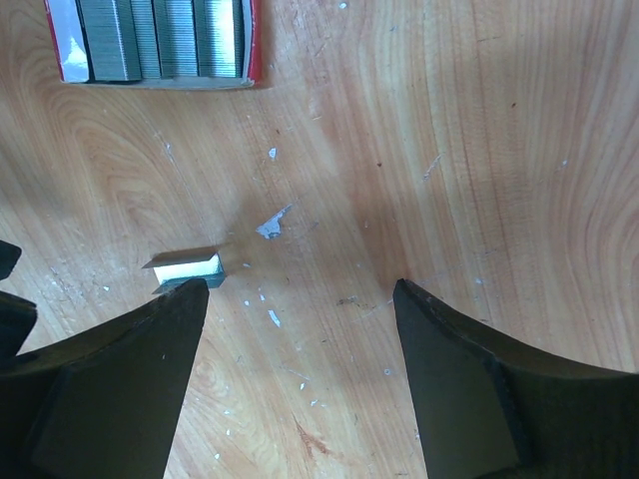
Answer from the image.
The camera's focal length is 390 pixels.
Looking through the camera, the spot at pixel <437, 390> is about 0.101m away.
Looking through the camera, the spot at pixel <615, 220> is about 0.129m away.
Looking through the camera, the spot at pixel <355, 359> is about 0.169m away.
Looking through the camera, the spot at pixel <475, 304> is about 0.149m away.
